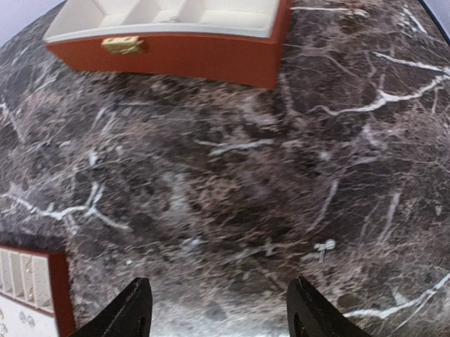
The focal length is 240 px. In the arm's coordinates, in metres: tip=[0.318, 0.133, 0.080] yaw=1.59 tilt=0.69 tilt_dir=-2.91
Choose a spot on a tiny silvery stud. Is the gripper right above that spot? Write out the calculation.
Tiny silvery stud: pixel (330, 243)
Going straight down, the gripper lands at: (237, 264)
Gap right in the image: about 0.066 m
Gap up in the image: about 0.012 m
Image right, in the arm's axes = (cos(yaw), sin(yaw)) = (cos(1.59), sin(1.59)) = (-0.019, 1.000)
Image up, in the arm's axes = (-sin(yaw), cos(yaw)) = (-1.000, -0.019)
Move = gap right * image right + gap up * image up = 0.066 * (-0.019, 1.000) + 0.012 * (-1.000, -0.019) = (-0.013, 0.066) m
New position = tip + move = (0.318, 0.133) + (-0.013, 0.066) = (0.305, 0.199) m
Distance to move = sqrt((-0.013)^2 + 0.066^2) = 0.067 m
Lined up (within 0.02 m)? 0.067 >= 0.02, so no
